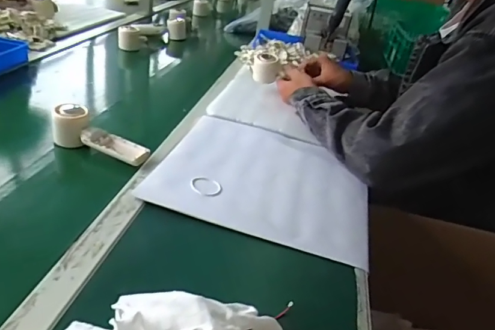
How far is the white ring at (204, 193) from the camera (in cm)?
60.3
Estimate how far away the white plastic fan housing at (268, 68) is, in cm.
95.9
